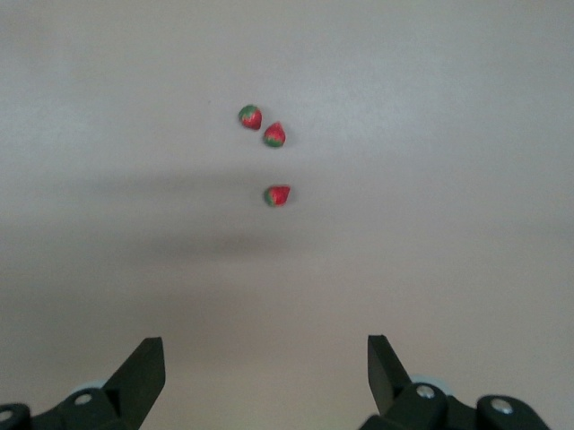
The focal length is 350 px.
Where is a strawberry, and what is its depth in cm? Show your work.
Position in the image: (249, 116)
Edge pixels: (239, 117), (261, 117)
Apparent size = 261 - 239 = 22 px
Real size ≈ 3.2 cm
Distance = focal length · real size / apparent size = 350 · 3.2 / 22 = 50.9 cm
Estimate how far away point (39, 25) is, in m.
0.48
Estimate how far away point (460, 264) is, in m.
0.55
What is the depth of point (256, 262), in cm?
55.7
